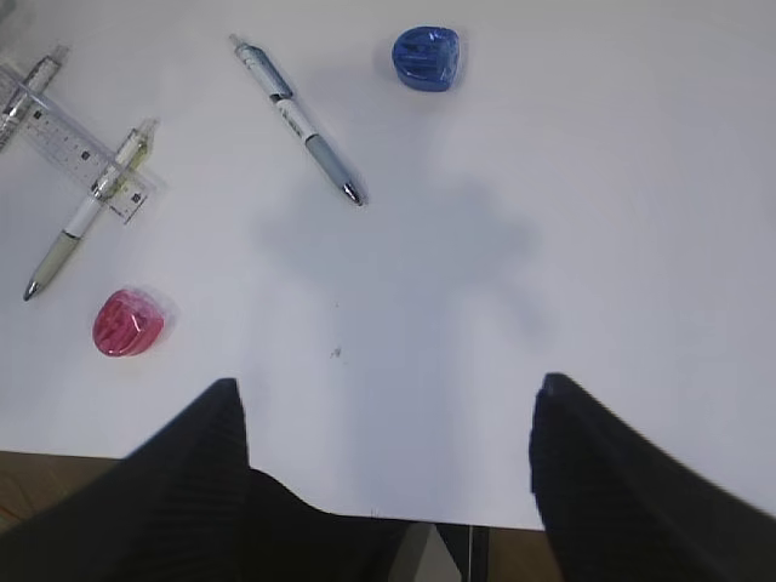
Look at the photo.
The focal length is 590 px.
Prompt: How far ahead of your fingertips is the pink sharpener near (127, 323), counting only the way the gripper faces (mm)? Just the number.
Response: 239

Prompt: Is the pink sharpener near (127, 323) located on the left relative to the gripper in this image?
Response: yes

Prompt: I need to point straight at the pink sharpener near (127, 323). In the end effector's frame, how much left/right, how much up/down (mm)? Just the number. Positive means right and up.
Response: [-160, -118]

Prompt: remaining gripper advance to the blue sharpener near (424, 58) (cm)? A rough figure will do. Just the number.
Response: 29

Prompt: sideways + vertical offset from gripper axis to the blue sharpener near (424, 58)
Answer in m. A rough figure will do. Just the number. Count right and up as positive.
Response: [0.03, 0.04]

